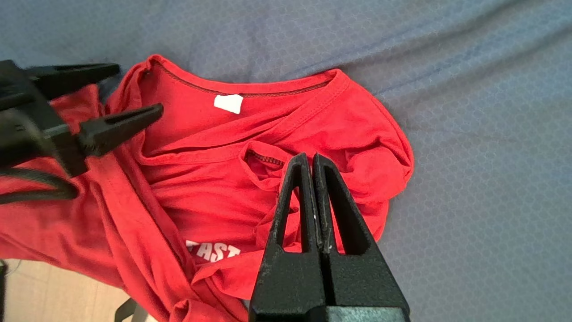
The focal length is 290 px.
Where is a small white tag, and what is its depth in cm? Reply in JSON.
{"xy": [227, 102], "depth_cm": 27.1}
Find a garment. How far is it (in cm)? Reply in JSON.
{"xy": [159, 231], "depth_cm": 27.2}
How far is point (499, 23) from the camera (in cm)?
24.6
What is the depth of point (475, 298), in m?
0.253
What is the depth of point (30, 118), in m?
0.190
